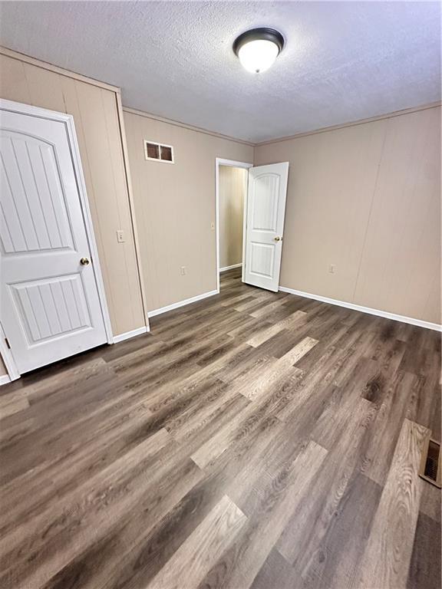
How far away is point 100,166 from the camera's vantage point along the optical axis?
217 cm

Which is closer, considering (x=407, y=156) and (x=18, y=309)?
(x=18, y=309)

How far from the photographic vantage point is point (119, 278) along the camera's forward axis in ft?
8.34

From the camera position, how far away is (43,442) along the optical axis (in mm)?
1555

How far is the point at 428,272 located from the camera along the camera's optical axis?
111 inches

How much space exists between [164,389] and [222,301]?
204cm

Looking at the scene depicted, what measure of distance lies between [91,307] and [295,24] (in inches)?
106

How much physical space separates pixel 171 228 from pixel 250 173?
1.84m

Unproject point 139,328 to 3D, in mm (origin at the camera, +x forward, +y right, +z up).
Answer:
(2844, -987, -412)

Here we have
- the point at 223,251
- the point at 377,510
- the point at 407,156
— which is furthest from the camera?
the point at 223,251

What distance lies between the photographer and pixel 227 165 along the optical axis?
148 inches

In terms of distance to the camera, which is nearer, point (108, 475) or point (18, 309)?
point (108, 475)

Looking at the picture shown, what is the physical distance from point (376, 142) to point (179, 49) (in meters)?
2.52

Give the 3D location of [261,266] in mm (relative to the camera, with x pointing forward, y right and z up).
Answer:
(4277, 732, 509)

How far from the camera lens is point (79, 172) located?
6.75ft

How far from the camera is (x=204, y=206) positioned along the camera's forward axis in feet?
11.7

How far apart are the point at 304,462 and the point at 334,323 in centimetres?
200

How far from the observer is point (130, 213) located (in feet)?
8.09

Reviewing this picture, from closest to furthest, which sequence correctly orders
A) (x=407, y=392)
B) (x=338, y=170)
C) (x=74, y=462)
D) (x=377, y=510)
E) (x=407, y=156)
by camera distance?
1. (x=377, y=510)
2. (x=74, y=462)
3. (x=407, y=392)
4. (x=407, y=156)
5. (x=338, y=170)

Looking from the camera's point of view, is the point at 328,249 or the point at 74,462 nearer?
the point at 74,462

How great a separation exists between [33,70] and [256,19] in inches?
64.0

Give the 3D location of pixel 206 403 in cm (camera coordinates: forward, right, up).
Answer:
(184, -11, -85)

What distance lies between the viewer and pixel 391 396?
6.21 feet
